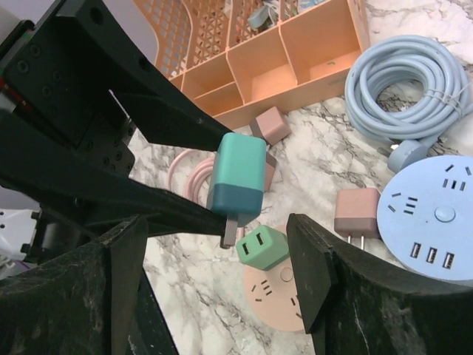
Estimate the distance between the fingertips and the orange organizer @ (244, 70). 353 mm in a straight line.
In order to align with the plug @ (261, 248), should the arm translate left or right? Right, no doubt.
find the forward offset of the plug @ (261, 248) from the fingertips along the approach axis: Roughly 63 mm.
